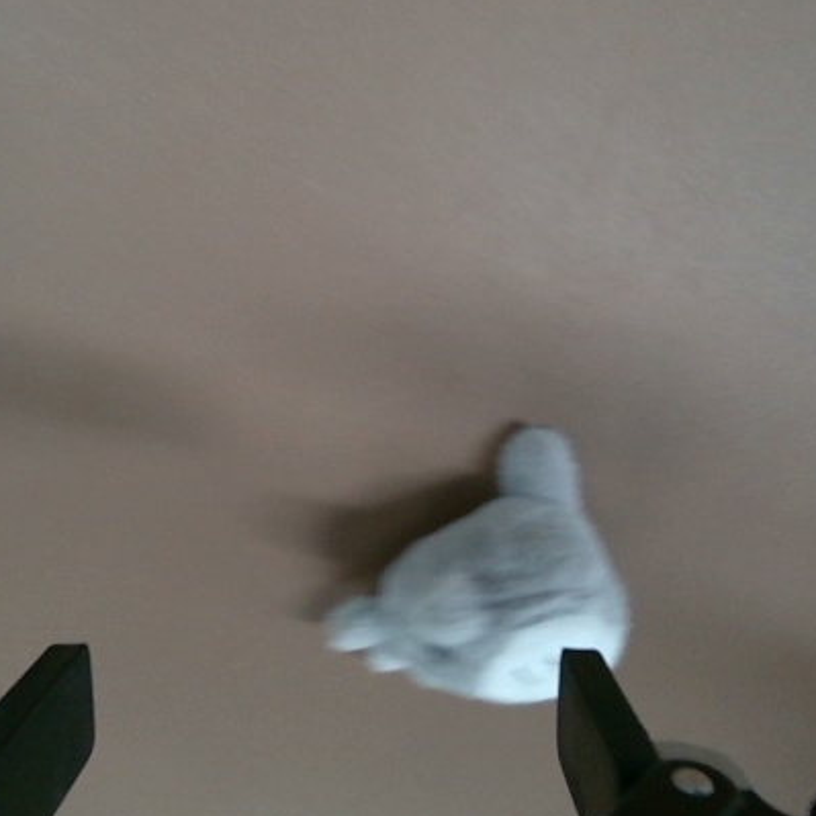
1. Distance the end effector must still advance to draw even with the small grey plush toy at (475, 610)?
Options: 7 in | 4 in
4 in
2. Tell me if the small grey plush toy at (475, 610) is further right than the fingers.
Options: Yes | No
Yes
